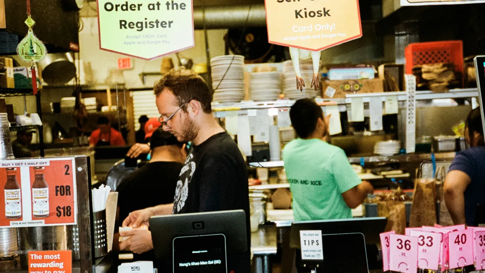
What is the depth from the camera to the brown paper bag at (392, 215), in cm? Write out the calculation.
Edges: (396, 200), (396, 233)
Physical size across the view ~ 27.1 cm
Size in the image = 233 - 200 = 33 px
Focal length ~ 450 px
Distance from the camera = focal length * physical size / size in the image = 450 * 27.1 / 33 = 369.5 cm
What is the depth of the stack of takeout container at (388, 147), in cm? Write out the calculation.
Edges: (374, 148), (400, 147)
Physical size across the view ~ 26.0 cm
Size in the image = sqrt((400 - 374)**2 + (148 - 147)**2) = 26 px
Distance from the camera = focal length * physical size / size in the image = 450 * 26.0 / 26 = 450.0 cm
